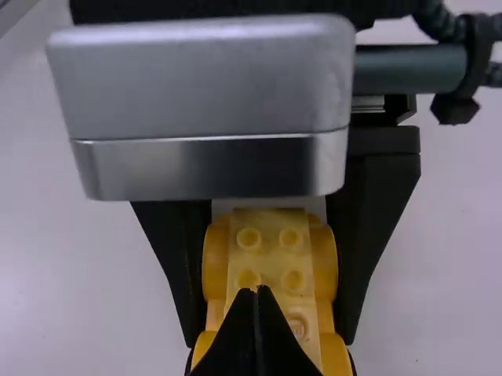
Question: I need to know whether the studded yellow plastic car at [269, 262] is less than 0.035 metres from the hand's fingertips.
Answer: yes

